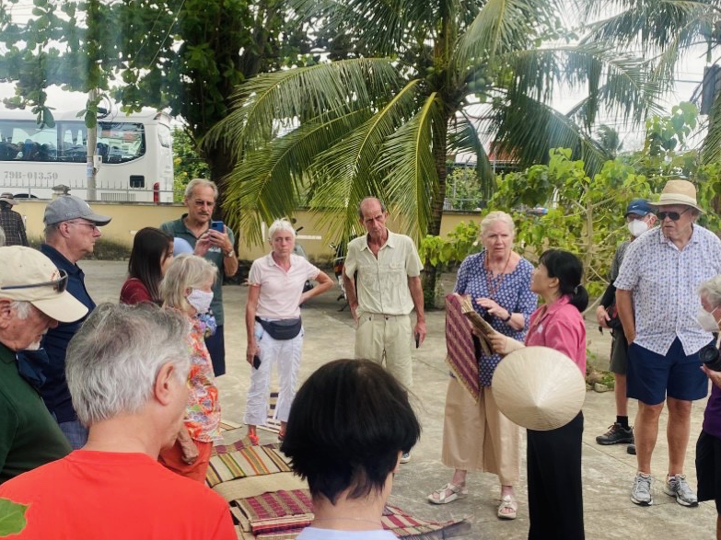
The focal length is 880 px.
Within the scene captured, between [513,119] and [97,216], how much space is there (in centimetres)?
764

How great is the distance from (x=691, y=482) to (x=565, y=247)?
2.78 meters

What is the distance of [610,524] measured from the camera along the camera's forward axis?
4737mm

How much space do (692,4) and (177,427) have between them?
42.6ft

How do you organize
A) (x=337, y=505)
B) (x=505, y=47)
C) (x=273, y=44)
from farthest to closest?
(x=273, y=44) → (x=505, y=47) → (x=337, y=505)

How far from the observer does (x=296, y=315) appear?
612 cm

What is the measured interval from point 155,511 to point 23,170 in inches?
962

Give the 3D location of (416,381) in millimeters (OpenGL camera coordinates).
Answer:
(525, -1042, -8198)

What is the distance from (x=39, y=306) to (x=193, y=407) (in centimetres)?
128

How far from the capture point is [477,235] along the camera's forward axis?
28.7ft

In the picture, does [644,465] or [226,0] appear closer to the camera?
[644,465]

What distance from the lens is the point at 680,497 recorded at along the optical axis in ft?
16.5

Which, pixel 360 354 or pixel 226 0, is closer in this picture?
pixel 360 354

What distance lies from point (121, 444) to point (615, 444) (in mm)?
5178

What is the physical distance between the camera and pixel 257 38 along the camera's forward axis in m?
12.0

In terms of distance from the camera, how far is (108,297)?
13348 mm

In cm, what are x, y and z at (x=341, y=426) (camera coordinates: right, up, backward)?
(-4, -29, -164)

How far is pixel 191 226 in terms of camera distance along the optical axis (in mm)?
5661

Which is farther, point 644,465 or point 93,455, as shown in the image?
point 644,465

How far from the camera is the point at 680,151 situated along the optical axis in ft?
28.4

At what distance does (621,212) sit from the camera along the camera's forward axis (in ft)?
26.2

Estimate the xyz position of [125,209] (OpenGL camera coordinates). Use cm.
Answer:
(-517, 133, -1951)

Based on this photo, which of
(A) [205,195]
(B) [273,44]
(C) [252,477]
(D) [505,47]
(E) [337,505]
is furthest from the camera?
(B) [273,44]
